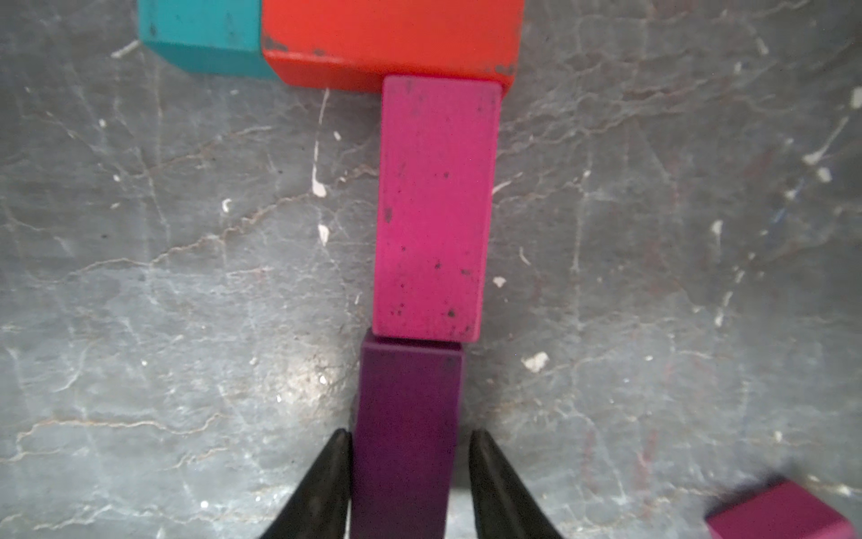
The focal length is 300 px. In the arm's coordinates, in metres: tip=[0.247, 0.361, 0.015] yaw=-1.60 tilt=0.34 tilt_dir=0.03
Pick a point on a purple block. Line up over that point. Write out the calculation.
Purple block: at (407, 387)
Where the gripper would land: (417, 442)
Error right in the image ≈ -0.003 m
Error up in the image ≈ 0.024 m
Image right, in the arm's axes = (cos(yaw), sin(yaw)) = (cos(-1.60), sin(-1.60)) = (-0.029, -1.000)
Image up, in the arm's axes = (-sin(yaw), cos(yaw)) = (1.000, -0.029)
Move = error right × image right + error up × image up = -0.003 × (-0.029, -1.000) + 0.024 × (1.000, -0.029) = (0.024, 0.002) m
Target = tip + move = (0.247, 0.361) + (0.024, 0.002) = (0.271, 0.363) m
Length of the move = √(0.024² + 0.002²) = 0.024 m
Lined up already (within 0.02 m)? 0.024 ≥ 0.02, so no
